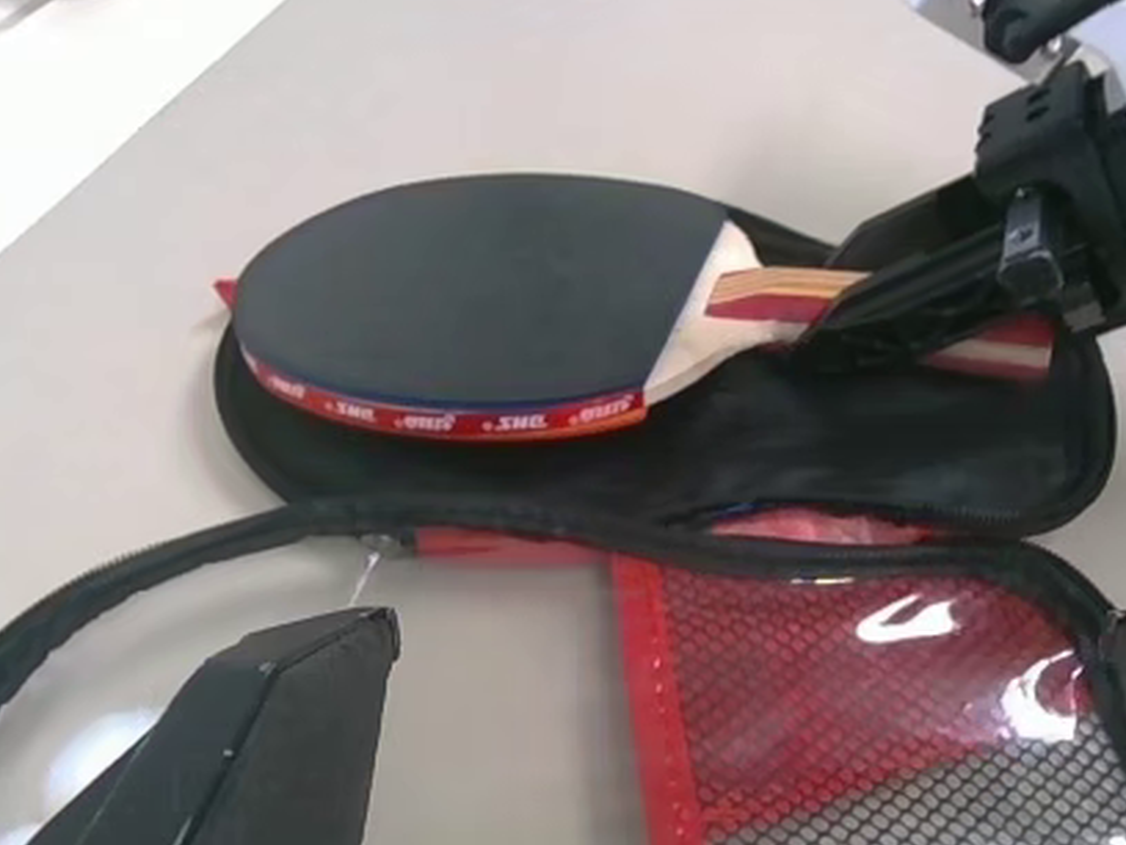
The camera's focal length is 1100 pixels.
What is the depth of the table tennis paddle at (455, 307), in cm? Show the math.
True size ≈ 16.8 cm
Edge pixels: (233, 307), (823, 307)
Apparent size = 823 − 233 = 590 px
Depth = focal length × true size / apparent size = 1100 × 16.8 / 590 = 31.3 cm
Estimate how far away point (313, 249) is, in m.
0.331
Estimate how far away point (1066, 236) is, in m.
0.254
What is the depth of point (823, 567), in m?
0.257
